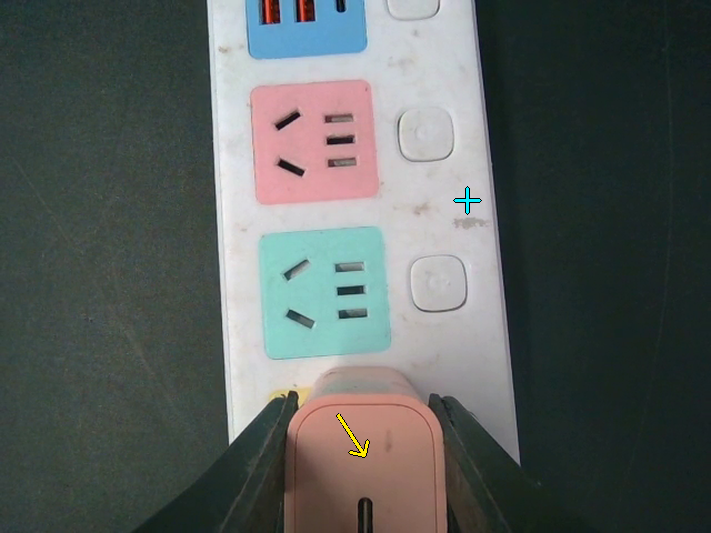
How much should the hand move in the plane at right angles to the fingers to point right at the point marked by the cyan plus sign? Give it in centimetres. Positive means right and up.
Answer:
[2.9, 3.5]
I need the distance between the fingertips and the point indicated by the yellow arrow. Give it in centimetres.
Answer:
2.1
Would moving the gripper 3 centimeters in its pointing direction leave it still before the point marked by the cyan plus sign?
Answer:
yes
